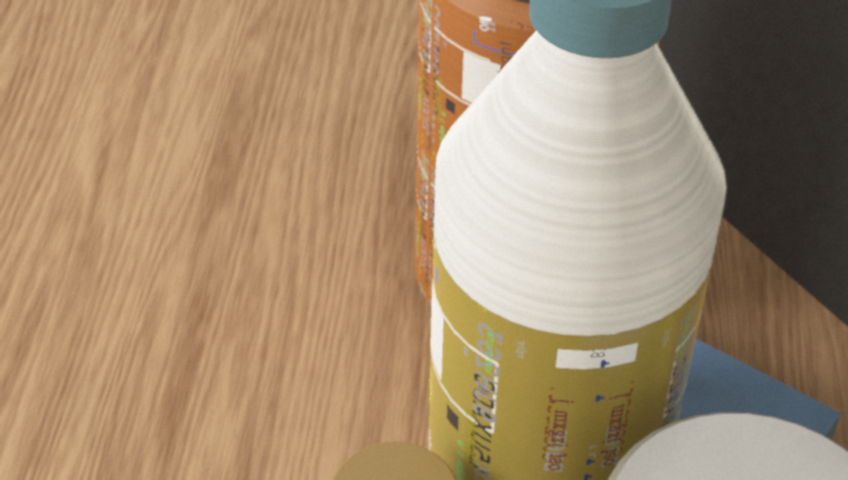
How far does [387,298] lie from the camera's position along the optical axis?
0.520m

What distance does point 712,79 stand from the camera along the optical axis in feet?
1.715

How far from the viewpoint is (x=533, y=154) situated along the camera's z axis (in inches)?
13.25

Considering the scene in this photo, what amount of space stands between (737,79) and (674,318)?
0.563ft

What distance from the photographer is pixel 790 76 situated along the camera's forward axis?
488 millimetres

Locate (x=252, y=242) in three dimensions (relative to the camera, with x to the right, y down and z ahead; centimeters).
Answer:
(-6.0, 0.1, 53.8)

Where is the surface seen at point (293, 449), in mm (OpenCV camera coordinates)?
(-40, 65, 475)

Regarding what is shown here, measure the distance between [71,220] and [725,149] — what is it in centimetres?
23.1

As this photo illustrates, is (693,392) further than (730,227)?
No

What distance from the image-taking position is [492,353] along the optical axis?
0.369m

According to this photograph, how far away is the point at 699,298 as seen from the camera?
0.370 meters

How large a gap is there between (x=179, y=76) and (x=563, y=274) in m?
0.299

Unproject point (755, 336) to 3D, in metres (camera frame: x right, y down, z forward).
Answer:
(0.110, 0.032, 0.510)

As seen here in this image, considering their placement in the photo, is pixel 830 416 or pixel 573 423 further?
pixel 830 416

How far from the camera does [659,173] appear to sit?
33.8cm

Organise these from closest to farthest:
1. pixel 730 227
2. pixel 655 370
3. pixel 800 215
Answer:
pixel 655 370 < pixel 800 215 < pixel 730 227

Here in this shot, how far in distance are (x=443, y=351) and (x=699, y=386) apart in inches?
4.56

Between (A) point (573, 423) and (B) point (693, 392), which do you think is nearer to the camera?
(A) point (573, 423)

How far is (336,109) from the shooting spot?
0.589 meters

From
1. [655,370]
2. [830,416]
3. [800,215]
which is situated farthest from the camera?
[800,215]

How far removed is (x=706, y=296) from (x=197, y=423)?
176 mm

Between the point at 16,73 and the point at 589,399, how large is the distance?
0.322 meters

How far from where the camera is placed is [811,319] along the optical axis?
516 mm
